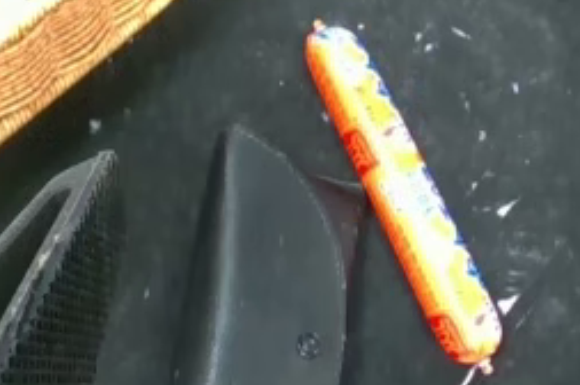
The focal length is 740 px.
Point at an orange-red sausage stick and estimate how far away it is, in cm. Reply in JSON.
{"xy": [390, 168], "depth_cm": 32.2}
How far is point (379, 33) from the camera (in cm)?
37.2
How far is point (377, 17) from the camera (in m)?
0.38
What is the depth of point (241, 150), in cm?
29.4
